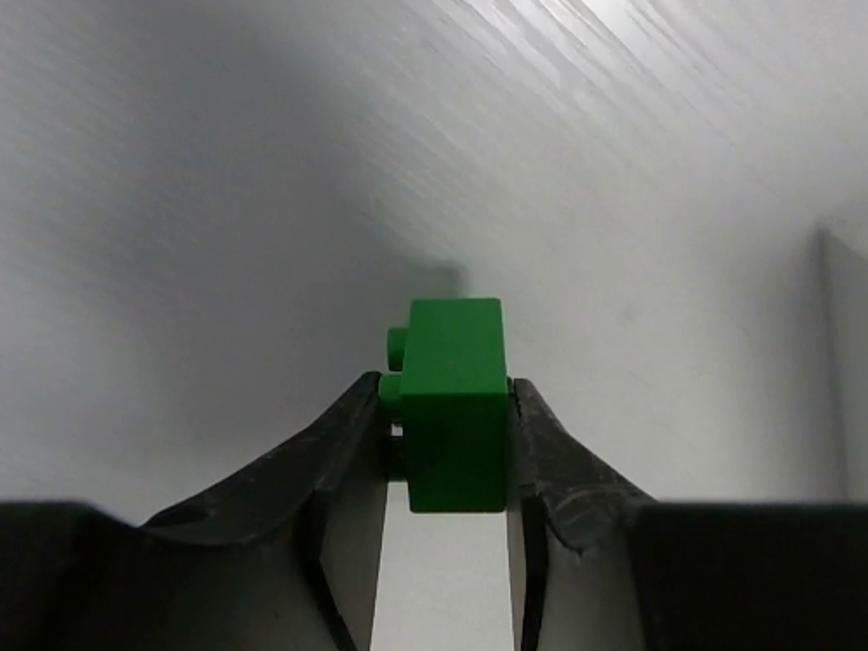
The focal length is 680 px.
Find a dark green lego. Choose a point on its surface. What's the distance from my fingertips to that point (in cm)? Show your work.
Where the fingertips would meet: pixel (448, 392), depth ≈ 14.9 cm
Dark green lego: pixel (445, 391), depth ≈ 12.5 cm
Ahead = object depth - fingertip depth = 12.5 - 14.9 = -2.4 cm
Right of the fingertips ≈ 0.0 cm
Down from the fingertips ≈ -0.3 cm
Distance = √(ahead² + right² + down²) = √((-2.4)² + 0.0² + (-0.3)²) = 2.4 cm
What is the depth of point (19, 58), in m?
0.121
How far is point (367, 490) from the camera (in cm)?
11.2
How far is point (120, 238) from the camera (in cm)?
14.1
